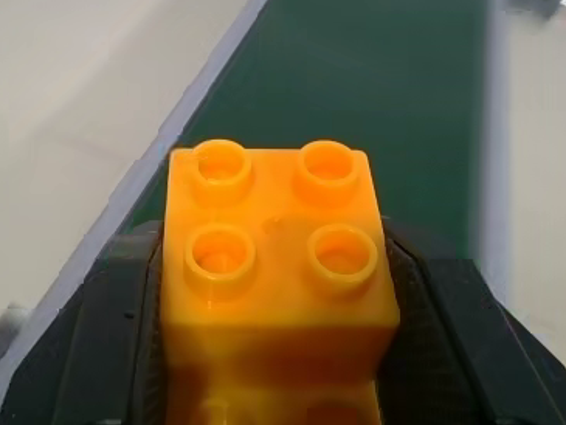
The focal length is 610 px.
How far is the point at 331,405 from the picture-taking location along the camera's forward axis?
8.5cm

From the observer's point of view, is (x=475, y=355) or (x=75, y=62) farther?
(x=75, y=62)

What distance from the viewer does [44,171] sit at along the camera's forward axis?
0.232m

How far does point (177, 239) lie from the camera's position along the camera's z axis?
0.283 ft

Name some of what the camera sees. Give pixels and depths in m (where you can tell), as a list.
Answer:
- conveyor (394, 62)
- block (281, 306): 0.079 m

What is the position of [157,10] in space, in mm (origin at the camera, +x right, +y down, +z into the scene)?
(-72, -117, 342)

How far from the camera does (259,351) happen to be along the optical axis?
0.264 feet

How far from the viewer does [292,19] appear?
19.3 cm

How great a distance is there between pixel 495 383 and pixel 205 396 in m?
0.038

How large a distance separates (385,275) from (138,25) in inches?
11.12

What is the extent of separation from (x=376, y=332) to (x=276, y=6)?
14.5cm

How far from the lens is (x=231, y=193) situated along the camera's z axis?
0.297ft

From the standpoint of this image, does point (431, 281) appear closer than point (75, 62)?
Yes

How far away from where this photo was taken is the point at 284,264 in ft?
0.275

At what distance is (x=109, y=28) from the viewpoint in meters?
0.317

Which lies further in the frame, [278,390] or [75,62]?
[75,62]

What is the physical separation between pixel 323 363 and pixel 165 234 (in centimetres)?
2.8

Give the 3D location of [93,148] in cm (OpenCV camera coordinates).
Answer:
(-7.9, -2.7, 24.8)
